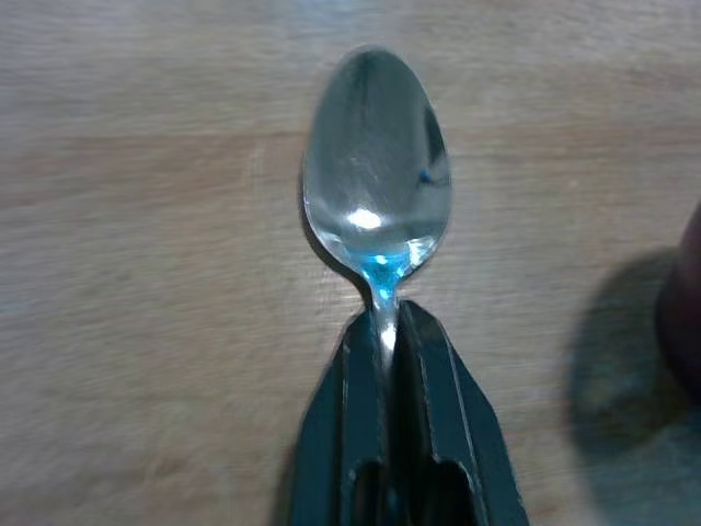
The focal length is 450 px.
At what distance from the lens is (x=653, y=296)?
11.6cm

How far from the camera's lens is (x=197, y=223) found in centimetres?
11.2

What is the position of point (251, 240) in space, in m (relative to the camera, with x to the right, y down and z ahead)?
(-0.026, -0.005, 0.110)

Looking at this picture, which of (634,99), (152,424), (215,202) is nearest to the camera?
(152,424)

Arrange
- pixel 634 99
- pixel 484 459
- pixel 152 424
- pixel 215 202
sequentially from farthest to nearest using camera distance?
pixel 634 99 → pixel 215 202 → pixel 152 424 → pixel 484 459

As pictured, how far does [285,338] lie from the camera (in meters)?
0.10

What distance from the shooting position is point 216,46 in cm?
13.6

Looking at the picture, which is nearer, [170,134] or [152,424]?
[152,424]

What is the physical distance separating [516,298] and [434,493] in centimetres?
6.0

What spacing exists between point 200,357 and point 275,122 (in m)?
0.07

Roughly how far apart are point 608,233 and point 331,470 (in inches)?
4.00

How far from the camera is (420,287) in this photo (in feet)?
0.37

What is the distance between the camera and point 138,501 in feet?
0.28

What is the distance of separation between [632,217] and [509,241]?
0.126 ft

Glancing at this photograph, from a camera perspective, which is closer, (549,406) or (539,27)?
(549,406)

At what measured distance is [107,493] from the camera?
0.285 ft

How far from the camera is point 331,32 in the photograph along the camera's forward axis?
0.467ft

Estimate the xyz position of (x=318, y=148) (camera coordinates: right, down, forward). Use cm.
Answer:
(-0.9, -2.9, 11.3)

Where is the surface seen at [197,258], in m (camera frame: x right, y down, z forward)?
(-0.038, -0.001, 0.109)

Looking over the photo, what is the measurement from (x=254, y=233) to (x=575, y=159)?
3.75 inches

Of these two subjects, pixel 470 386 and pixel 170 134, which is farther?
pixel 170 134

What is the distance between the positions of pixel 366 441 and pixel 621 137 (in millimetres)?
126

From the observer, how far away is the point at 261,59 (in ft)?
0.45
